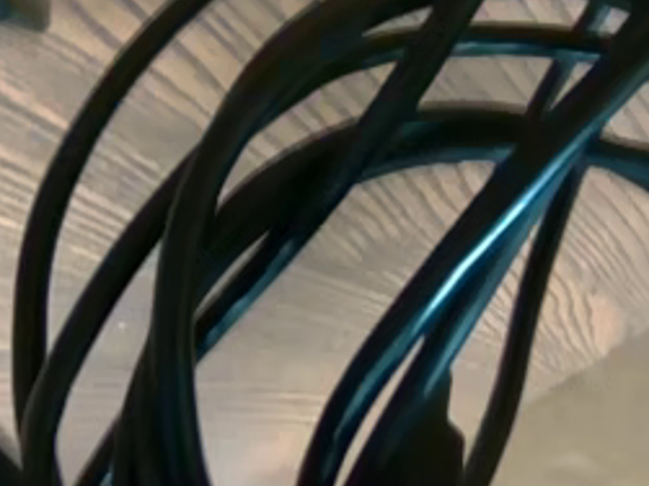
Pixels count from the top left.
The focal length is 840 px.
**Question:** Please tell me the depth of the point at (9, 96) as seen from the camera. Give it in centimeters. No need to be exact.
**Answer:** Around 20 cm.

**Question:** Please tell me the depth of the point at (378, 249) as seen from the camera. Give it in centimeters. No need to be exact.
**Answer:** Around 37 cm.

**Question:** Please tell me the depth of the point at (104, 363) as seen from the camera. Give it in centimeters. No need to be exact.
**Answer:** Around 34 cm.

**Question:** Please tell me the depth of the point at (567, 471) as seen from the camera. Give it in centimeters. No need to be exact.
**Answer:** Around 84 cm.

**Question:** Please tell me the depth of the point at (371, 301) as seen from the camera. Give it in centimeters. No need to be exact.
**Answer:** Around 42 cm.

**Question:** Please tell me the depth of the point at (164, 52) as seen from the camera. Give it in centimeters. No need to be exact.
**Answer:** Around 21 cm.

